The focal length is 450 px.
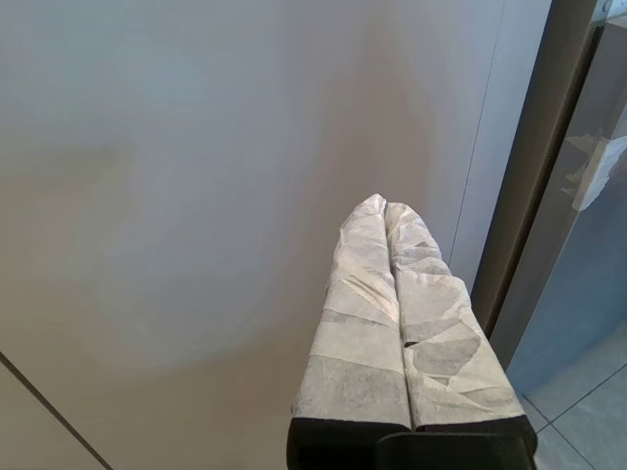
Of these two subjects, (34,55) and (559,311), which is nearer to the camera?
(34,55)

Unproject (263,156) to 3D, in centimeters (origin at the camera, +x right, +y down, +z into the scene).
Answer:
(-3.7, -5.9, 34.2)

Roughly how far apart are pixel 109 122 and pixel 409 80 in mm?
230

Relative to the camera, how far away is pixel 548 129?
1.631 ft

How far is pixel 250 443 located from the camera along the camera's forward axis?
592 mm

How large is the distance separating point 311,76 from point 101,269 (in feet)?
0.671

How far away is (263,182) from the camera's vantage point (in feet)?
1.165

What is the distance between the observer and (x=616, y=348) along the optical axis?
1.003 m

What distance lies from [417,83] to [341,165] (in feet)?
0.310

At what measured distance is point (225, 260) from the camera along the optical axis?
0.383 metres

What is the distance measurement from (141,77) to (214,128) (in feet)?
0.185

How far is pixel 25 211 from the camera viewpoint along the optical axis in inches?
11.11

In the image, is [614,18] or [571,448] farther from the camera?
[571,448]

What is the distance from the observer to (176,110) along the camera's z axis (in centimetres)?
29.0

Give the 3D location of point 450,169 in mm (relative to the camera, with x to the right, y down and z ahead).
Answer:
(146, -70, 470)

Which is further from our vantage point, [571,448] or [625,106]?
[571,448]

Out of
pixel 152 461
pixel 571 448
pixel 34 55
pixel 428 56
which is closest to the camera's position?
pixel 34 55

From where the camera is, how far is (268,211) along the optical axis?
1.231ft

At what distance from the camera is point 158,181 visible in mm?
312

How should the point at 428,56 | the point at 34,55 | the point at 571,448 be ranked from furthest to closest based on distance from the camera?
1. the point at 571,448
2. the point at 428,56
3. the point at 34,55

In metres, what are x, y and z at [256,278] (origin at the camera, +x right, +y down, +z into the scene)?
(-0.051, 0.040, 0.414)

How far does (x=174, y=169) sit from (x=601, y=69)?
415 mm

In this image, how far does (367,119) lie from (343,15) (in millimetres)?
87
